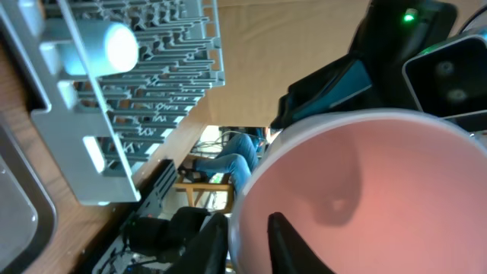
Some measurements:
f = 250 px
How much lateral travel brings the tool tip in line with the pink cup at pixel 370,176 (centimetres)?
6.7 centimeters right
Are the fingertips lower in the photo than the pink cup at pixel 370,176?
yes
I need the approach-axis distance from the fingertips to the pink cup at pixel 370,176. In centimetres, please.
3.7 centimeters
